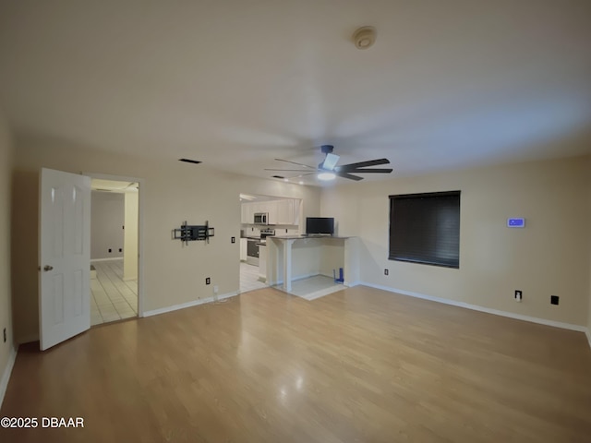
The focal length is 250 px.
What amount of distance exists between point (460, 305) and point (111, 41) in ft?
18.3

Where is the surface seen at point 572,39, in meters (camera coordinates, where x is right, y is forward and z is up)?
(1.39, 1.25, 0.92)

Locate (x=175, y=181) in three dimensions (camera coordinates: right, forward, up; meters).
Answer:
(-1.98, 4.14, 0.67)

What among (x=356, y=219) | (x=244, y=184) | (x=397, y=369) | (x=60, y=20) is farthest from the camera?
(x=356, y=219)

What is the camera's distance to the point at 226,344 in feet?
9.88

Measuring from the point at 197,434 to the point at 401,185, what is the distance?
5.00 metres

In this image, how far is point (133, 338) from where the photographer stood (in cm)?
316

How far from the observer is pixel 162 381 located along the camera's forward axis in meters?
2.30

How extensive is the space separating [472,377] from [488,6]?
2.93m

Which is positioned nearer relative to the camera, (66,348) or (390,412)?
(390,412)

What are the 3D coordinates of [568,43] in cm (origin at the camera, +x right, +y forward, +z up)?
(140, 128, 92)

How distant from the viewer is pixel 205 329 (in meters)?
3.44

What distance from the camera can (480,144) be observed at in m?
2.93

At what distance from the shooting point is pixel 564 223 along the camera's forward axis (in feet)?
11.6

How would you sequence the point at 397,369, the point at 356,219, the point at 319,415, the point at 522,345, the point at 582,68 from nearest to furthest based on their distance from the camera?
the point at 582,68 → the point at 319,415 → the point at 397,369 → the point at 522,345 → the point at 356,219

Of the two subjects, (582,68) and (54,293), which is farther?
(54,293)

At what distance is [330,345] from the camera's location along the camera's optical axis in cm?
303

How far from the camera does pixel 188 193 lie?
4.29 meters

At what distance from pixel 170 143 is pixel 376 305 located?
4.10 metres

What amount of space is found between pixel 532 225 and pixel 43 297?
6.52 metres

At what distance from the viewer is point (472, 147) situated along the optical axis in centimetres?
305

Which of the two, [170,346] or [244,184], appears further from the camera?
[244,184]

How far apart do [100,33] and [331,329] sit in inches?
142
